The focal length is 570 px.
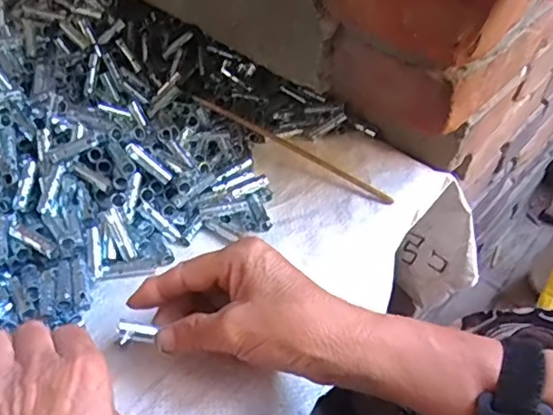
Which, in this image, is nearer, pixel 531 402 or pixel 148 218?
pixel 531 402

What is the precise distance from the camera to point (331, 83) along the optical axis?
47.7 centimetres

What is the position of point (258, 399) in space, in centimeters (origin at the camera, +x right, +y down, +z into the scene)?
(-1.1, 12.3, 36.5)

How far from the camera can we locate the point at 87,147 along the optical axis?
45.2cm

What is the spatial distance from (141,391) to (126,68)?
1.068ft

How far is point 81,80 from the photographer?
53.6cm

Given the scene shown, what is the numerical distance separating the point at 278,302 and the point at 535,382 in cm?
13.6

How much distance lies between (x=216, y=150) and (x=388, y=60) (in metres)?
0.174

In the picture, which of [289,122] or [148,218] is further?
[289,122]

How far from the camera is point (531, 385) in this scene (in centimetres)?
28.5

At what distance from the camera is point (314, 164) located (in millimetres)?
502

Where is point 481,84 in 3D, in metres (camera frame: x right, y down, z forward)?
(0.157, -0.094, 0.436)

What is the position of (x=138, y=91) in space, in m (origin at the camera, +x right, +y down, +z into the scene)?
(-0.134, -0.112, 0.552)

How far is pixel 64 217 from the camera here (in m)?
0.431

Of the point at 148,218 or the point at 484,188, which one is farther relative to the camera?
the point at 484,188

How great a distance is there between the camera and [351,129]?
21.34 inches

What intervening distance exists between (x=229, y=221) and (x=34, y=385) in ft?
0.688

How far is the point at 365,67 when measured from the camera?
17.34 inches

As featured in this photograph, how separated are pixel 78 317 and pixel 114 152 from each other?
0.433ft

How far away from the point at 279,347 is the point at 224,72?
0.350 meters

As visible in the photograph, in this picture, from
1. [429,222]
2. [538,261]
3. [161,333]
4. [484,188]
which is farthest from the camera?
[538,261]

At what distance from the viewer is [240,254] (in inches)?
12.94

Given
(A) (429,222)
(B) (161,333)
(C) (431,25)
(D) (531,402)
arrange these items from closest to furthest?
(D) (531,402), (B) (161,333), (C) (431,25), (A) (429,222)
